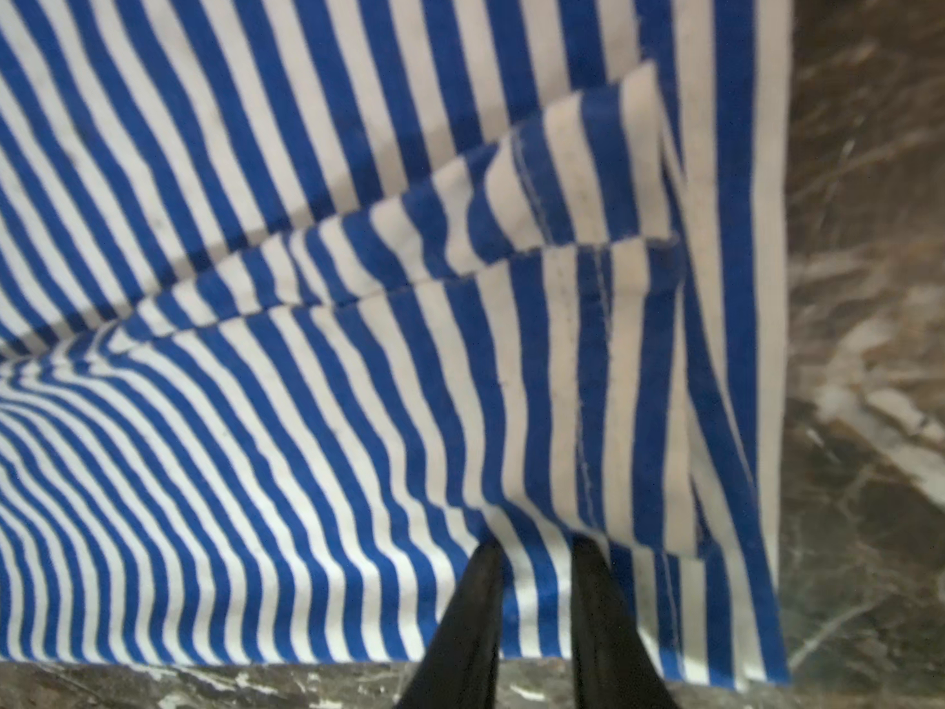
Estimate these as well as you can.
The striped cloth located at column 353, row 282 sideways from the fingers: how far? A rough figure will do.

left by 3 cm

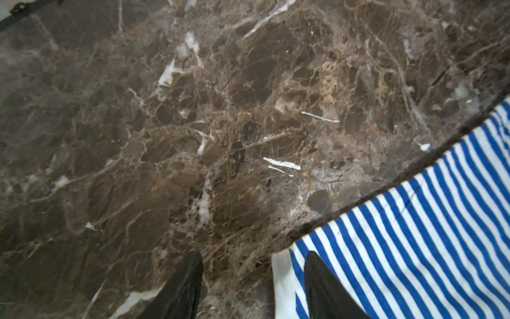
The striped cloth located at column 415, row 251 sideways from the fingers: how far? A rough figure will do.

right by 11 cm

